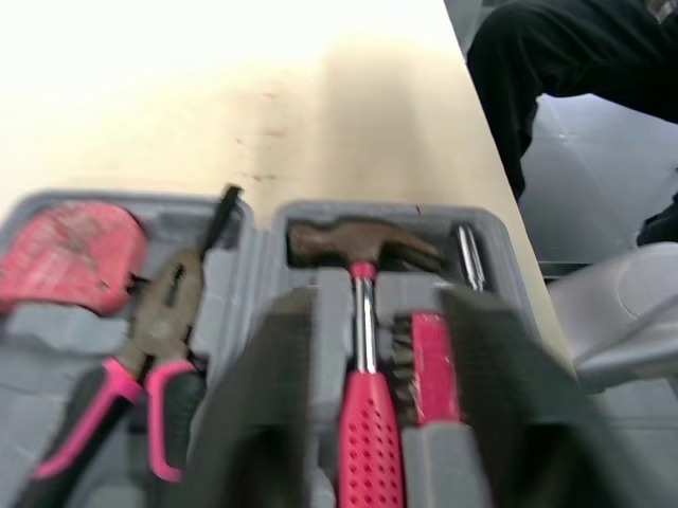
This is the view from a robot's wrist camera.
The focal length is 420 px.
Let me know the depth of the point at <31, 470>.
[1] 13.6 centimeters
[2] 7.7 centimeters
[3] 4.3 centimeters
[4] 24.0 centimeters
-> [1] 13.6 centimeters
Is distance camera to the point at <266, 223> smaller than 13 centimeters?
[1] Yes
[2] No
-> [2] No
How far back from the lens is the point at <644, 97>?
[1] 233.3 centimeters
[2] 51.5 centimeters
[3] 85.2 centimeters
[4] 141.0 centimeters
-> [3] 85.2 centimeters
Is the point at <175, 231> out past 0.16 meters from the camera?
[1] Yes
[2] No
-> [1] Yes
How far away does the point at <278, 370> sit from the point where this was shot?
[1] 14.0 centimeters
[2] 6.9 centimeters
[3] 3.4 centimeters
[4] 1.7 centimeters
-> [2] 6.9 centimeters
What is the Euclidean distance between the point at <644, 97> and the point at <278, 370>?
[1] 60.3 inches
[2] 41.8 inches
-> [2] 41.8 inches
